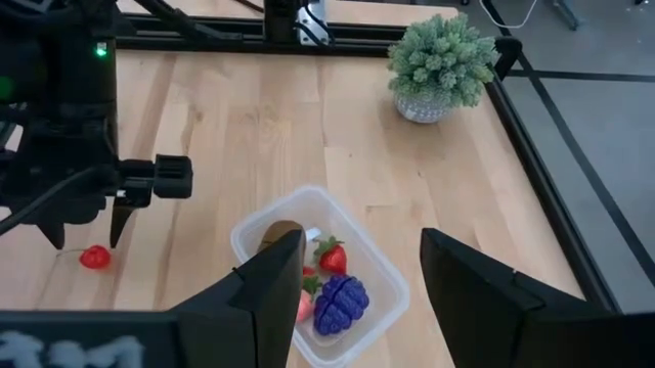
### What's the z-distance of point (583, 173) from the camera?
Maybe 1664 mm.

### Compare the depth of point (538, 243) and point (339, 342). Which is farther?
Point (538, 243), by depth.

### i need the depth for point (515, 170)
It's roughly 494 mm from the lens.

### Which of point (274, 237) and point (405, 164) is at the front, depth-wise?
Point (274, 237) is in front.

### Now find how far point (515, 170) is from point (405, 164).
That's roughly 170 mm.

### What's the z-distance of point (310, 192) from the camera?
Estimated at 381 mm.

